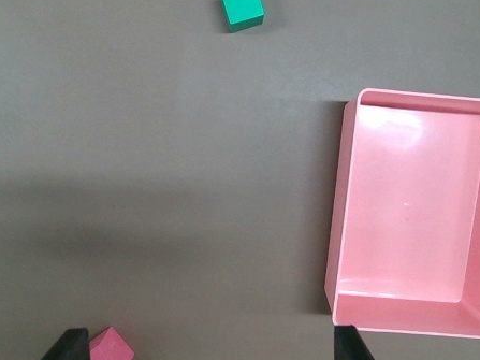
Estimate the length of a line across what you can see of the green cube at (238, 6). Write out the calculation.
Physical size ≈ 4.7 cm
Edge pixels: (226, 10), (260, 0)
Size in pixels = √((260 − 226)² + (10 − 0)²) = 35 px
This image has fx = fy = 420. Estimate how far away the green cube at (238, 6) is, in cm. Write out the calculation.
Distance = focal length × physical size ÷ size in pixels = 420 × 4.7 ÷ 35 = 56.4 cm
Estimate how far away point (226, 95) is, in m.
0.620
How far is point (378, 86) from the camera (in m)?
0.619
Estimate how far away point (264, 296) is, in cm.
65.9
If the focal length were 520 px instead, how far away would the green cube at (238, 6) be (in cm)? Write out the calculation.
Distance = focal length × physical size ÷ size in pixels = 520 × 4.7 ÷ 35 = 69.8 cm
